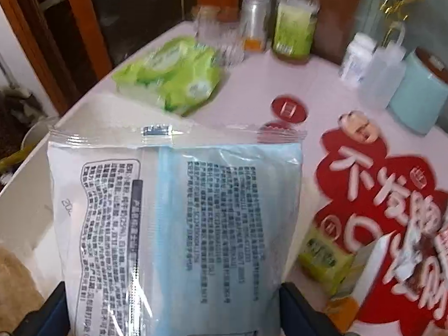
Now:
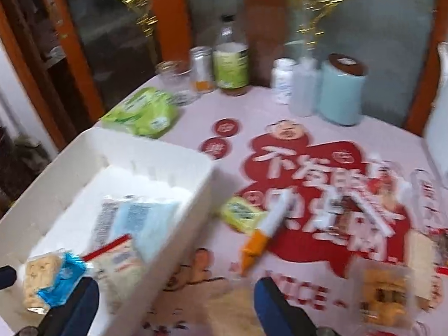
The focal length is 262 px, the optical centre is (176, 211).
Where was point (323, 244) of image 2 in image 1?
[399, 299]
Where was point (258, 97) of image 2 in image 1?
[322, 74]
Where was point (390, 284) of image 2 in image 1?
out of view
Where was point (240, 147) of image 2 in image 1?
[310, 143]
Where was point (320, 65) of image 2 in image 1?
[407, 57]
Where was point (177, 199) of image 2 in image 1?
hidden
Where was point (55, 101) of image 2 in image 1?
[51, 47]
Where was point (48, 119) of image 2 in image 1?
[42, 68]
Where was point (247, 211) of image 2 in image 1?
[329, 255]
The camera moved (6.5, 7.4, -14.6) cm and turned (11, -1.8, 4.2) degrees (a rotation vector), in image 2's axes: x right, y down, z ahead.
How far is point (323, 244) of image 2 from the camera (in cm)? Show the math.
Same point in image 1: (399, 299)
Lens distortion: too large to triangulate
Depth by eye ≈ 32.4 cm
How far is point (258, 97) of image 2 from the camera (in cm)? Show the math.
Same point in image 1: (322, 74)
Lens distortion: too large to triangulate
Depth by eye ≈ 55.4 cm
